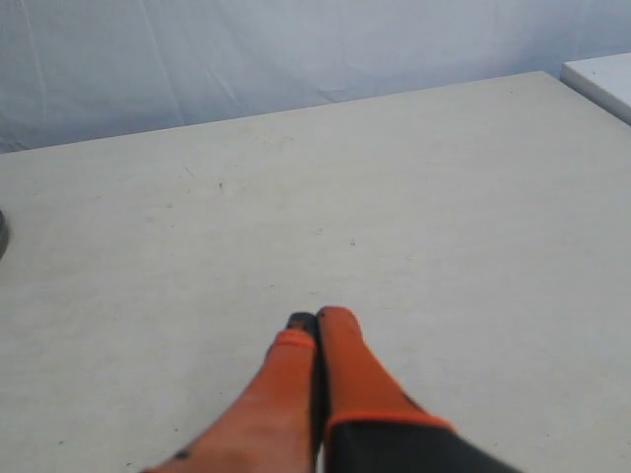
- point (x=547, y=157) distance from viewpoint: 49.9cm
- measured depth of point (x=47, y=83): 64.7cm
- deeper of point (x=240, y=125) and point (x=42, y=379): Point (x=240, y=125)
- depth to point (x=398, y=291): 37.2cm
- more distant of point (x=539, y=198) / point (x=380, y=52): Point (x=380, y=52)
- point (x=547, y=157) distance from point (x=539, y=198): 7.8cm
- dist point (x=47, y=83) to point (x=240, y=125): 25.6cm
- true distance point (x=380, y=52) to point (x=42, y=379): 54.1cm
